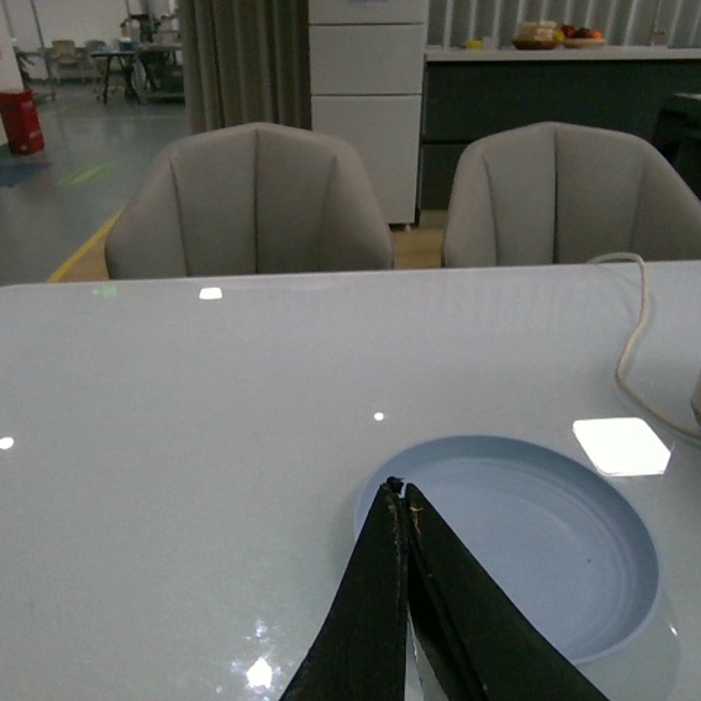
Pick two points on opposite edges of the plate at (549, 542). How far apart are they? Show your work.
Real span: about 20.0 cm
Edge pixels: (397, 456), (651, 608)
Span in the image = sqrt((651 - 397)^2 + (608 - 456)^2) = 296 px
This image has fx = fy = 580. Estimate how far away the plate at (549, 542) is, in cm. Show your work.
Depth = focal length * real span / span in the image = 580 * 20.0 / 296 = 39.2 cm
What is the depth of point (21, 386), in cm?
61.2
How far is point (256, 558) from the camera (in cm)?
40.5
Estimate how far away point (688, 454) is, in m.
0.49
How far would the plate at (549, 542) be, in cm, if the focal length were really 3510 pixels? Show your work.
Depth = focal length * real span / span in the image = 3510 * 20.0 / 296 = 237.2 cm
